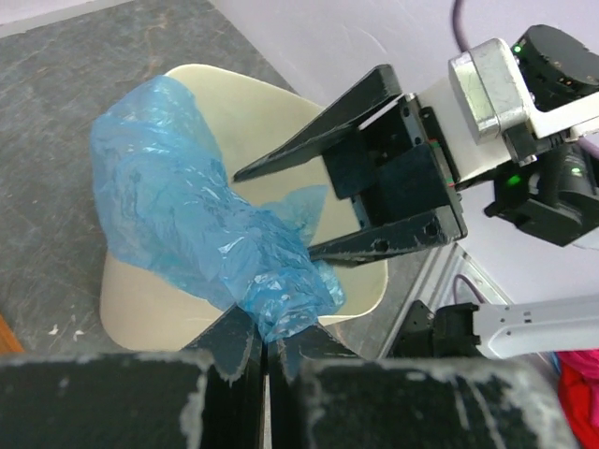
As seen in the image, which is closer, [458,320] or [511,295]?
[458,320]

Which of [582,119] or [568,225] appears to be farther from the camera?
[568,225]

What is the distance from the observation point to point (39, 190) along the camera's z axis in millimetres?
462

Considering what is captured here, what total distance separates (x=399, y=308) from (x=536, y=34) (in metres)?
0.524

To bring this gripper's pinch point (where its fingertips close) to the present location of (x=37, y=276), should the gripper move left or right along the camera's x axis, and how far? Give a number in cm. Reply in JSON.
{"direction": "left", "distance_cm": 27.7}

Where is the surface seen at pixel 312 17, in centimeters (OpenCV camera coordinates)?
(2.2, -38.2, 74.5)

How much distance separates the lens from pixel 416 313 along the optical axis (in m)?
0.708

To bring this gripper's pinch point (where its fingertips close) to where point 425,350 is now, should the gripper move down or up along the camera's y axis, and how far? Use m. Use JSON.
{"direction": "down", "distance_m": 0.167}

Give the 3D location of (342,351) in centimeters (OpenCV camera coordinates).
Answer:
(0.8, 2.3, 7.5)

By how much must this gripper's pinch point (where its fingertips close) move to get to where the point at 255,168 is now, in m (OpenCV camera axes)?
(-0.019, -0.057, 0.128)

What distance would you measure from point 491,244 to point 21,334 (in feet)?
2.659

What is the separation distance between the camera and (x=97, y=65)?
57.7 cm

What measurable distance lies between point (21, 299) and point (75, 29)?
414mm

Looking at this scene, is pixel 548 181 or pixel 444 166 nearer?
pixel 444 166

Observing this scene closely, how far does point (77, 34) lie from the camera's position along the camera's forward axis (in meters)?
0.580

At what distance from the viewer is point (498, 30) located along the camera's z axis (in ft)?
2.037

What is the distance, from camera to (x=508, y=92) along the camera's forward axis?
0.632ft

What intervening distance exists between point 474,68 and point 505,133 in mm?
35

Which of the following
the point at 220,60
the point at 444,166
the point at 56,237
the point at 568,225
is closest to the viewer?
the point at 444,166

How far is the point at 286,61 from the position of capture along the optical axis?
810 millimetres

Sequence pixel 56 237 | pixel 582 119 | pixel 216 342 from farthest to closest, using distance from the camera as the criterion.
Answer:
pixel 56 237
pixel 582 119
pixel 216 342

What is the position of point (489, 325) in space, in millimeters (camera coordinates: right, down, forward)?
(243, 130, 533)

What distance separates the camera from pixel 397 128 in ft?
0.854

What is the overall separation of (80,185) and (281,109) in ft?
0.949

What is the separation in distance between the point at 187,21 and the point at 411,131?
0.626m

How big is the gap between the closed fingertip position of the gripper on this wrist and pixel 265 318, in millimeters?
52

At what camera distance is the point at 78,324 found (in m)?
0.428
